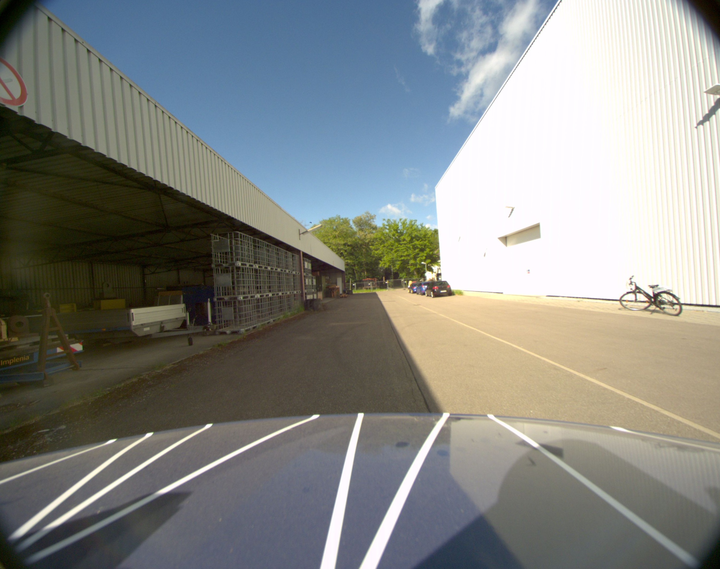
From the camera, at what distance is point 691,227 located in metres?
7.77

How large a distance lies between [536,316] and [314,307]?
1145 centimetres

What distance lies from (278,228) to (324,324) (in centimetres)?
529

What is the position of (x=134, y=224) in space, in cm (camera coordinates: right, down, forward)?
(-1055, -291, 1174)

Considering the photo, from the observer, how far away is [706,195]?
7.33 m

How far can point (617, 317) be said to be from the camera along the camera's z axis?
26.7 feet

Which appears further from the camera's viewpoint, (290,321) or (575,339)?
(290,321)

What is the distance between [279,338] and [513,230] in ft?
55.1

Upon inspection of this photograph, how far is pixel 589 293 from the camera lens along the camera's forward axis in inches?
454

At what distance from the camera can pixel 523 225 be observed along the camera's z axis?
52.9 feet

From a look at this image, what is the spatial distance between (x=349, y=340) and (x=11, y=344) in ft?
21.4

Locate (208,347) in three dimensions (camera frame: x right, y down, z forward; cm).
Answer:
(-443, 175, 733)

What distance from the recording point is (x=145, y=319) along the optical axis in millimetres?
6621

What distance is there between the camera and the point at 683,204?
7.93 m

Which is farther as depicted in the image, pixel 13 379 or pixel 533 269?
pixel 533 269

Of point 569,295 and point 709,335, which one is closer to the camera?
point 709,335

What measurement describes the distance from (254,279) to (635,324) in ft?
42.0

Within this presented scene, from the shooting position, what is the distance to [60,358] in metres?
4.27

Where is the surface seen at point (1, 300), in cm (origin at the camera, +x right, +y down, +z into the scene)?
(-1818, 66, 1278)

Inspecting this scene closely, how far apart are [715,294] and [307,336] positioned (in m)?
12.3

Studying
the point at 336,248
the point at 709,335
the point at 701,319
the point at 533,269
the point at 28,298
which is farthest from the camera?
the point at 336,248

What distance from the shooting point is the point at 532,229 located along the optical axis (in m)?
16.3

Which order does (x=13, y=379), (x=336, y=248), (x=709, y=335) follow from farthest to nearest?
(x=336, y=248)
(x=709, y=335)
(x=13, y=379)
